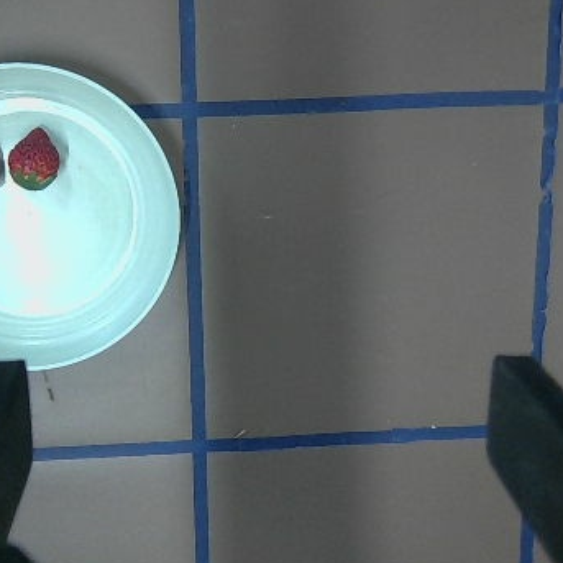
the plate at column 99, row 243 sideways correction ... left: 9 cm
the plate at column 99, row 243 ahead of fingertips along the approach axis ... 34 cm
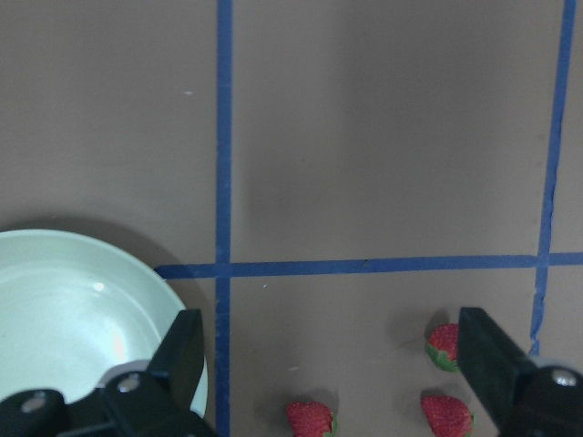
the strawberries at column 444, row 345 sideways correction ... right: 9 cm
the strawberries at column 444, row 345 ahead of fingertips along the approach axis ... 13 cm
